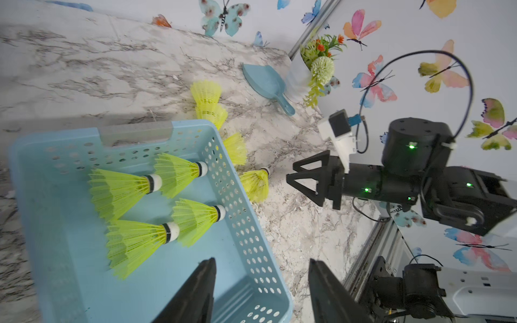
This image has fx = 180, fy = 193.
<question>how far is the pale blue storage box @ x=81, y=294 in front of gripper along the direction its pointing</question>
<answer>2.3 in</answer>
<question>how far is the neon yellow shuttlecock @ x=194, y=217 in front of gripper along the direction its pointing</question>
<answer>5.6 in</answer>
<question>What left-right and up-down translation of the end effector aligns it with the pale blue storage box, leaving depth alone?</question>
<answer>left 7.9 in, down 4.9 in</answer>
<question>distance left right from fingers to the neon yellow shuttlecock @ x=194, y=217?</question>
<answer>left 3.8 in</answer>
